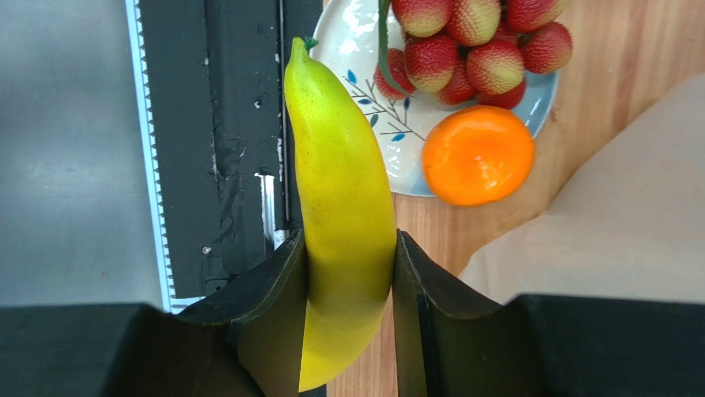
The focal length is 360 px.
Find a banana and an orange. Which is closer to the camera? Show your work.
Banana: pixel (341, 174), depth ≈ 10.2 cm
Orange: pixel (478, 153), depth ≈ 26.5 cm
Comparison: 10.2 < 26.5
Closer: banana
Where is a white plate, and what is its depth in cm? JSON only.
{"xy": [402, 120], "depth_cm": 31.2}
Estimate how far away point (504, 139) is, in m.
0.260
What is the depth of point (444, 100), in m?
0.284
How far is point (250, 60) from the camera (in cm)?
31.0
